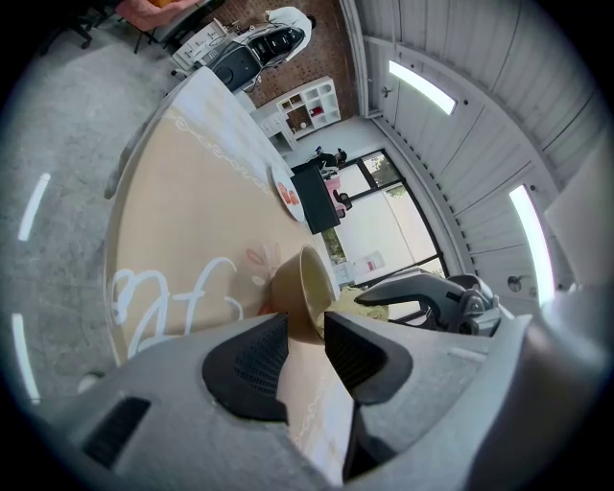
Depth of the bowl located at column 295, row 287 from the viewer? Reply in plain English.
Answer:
The distance between the lens and the bowl located at column 295, row 287 is 11.2 cm.
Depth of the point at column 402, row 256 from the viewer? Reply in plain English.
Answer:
The distance between the lens and the point at column 402, row 256 is 248.6 cm.
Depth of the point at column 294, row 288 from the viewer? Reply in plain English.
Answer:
The distance between the lens and the point at column 294, row 288 is 11.3 cm.
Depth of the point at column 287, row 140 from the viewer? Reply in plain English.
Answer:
The distance between the lens and the point at column 287, row 140 is 265.4 cm.
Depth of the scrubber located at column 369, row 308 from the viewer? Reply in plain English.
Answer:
The distance between the lens and the scrubber located at column 369, row 308 is 13.2 cm.
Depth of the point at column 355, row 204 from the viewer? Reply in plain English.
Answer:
The distance between the lens and the point at column 355, row 204 is 292.6 cm.
